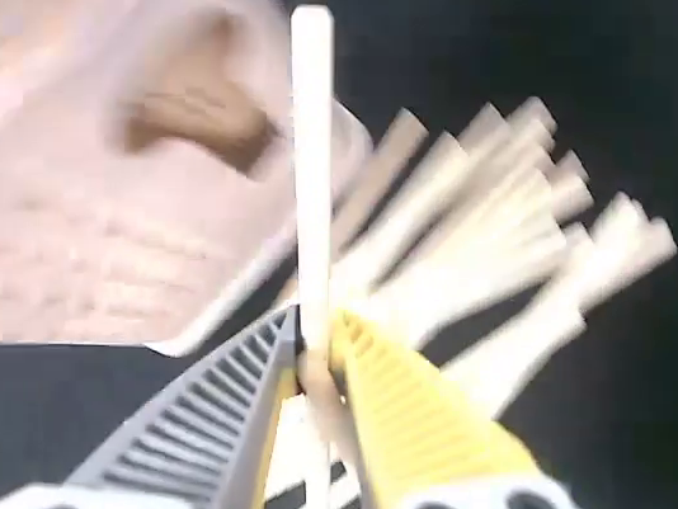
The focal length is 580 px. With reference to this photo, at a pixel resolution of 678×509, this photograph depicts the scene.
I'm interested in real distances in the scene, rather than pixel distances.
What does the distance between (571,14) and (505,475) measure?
0.744ft

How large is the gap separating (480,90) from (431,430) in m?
0.194

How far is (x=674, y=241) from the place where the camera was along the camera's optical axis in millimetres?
225

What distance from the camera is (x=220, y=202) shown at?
210 mm

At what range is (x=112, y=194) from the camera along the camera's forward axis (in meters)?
0.166

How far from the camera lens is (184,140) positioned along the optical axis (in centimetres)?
17.2

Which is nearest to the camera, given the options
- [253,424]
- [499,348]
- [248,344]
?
[253,424]

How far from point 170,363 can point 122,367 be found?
2.6 centimetres

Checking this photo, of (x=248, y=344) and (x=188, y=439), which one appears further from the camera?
(x=248, y=344)

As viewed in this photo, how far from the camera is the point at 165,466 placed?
8.6 centimetres

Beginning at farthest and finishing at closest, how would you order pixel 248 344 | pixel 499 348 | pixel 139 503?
pixel 499 348 > pixel 248 344 > pixel 139 503

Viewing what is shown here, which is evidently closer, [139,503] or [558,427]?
[139,503]

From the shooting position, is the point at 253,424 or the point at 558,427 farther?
the point at 558,427

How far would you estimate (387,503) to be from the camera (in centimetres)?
8.2

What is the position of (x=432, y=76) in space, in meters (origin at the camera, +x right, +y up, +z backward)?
(0.043, 0.081, -0.261)

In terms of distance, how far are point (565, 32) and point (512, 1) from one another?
0.092ft

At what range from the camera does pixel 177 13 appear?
0.135m

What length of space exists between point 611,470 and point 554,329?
5.4cm

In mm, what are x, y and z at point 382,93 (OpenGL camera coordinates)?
(20, 75, -267)

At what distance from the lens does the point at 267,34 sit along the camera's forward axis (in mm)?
163

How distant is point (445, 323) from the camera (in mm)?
240

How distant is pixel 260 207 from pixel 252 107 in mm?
58

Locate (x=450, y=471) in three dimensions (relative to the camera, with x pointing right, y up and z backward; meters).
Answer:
(0.016, -0.032, -0.087)
